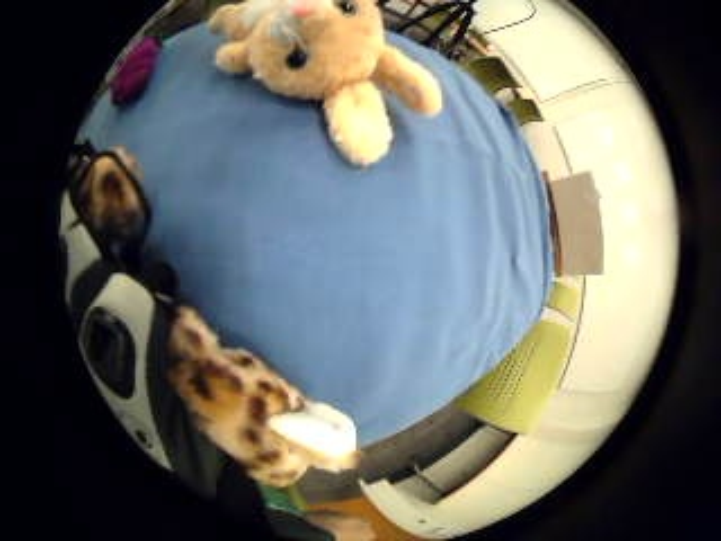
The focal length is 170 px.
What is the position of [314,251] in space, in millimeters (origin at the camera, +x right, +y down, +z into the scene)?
(-24, -4, 77)

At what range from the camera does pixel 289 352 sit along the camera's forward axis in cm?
7.2

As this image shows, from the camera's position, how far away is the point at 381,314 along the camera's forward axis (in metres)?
0.093

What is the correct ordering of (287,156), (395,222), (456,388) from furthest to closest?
(456,388) > (395,222) > (287,156)

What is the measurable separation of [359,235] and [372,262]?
1.6cm

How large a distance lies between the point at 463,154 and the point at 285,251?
162mm

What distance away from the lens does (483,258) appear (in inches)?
5.24

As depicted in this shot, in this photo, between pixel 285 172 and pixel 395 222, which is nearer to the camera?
pixel 285 172

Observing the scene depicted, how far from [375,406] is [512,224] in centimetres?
23.6

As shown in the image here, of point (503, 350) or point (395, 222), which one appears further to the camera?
point (503, 350)

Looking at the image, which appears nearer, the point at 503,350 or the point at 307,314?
the point at 307,314

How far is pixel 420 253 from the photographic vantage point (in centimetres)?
10.3

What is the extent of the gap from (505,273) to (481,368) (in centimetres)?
11.2

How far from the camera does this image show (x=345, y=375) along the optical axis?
3.41 inches

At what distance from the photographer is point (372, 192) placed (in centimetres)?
9.0

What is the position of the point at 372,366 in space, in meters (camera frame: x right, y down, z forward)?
(0.004, 0.065, 0.093)

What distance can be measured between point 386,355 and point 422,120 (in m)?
0.174

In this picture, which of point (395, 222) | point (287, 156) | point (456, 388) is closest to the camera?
point (287, 156)

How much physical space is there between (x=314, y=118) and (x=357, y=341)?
0.126 m

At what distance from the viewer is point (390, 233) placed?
94mm

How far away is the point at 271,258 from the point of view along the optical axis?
0.069m

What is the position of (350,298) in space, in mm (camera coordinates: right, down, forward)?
(-8, 20, 85)

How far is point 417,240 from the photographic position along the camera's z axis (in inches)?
4.03
